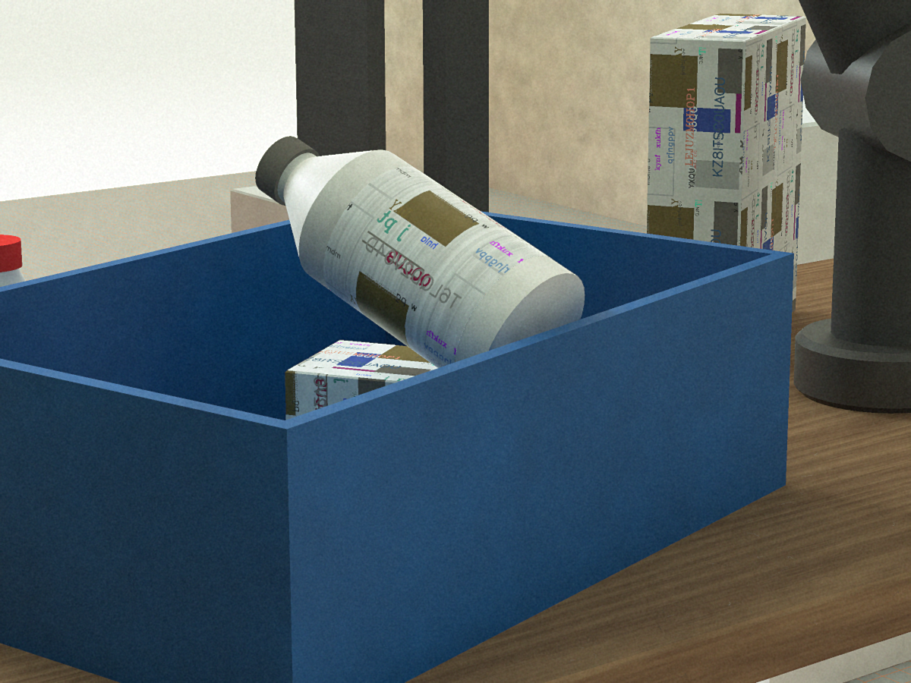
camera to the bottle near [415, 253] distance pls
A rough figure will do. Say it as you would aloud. ninety-four centimetres
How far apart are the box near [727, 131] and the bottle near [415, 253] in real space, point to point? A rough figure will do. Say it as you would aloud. forty-one centimetres
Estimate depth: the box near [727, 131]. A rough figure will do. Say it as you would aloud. one hundred twenty-nine centimetres
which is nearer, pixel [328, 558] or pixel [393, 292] pixel [328, 558]
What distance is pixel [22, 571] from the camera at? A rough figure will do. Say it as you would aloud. eighty-eight centimetres
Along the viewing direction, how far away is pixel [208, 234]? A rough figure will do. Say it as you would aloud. five hundred forty-three centimetres
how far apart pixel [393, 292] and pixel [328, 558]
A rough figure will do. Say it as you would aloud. seventeen centimetres
